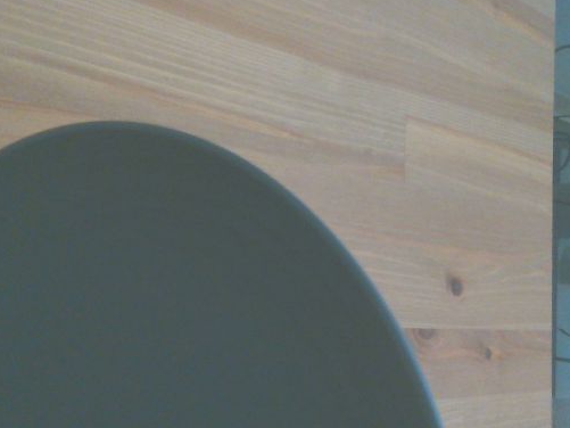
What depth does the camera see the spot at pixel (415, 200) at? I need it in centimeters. 45.9
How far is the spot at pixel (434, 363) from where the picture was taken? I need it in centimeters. 46.5
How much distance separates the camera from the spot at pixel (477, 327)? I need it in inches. 19.6
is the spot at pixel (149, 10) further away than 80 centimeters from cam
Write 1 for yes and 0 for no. 0
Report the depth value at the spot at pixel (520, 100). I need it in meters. 0.551
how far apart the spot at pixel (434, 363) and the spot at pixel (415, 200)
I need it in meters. 0.111
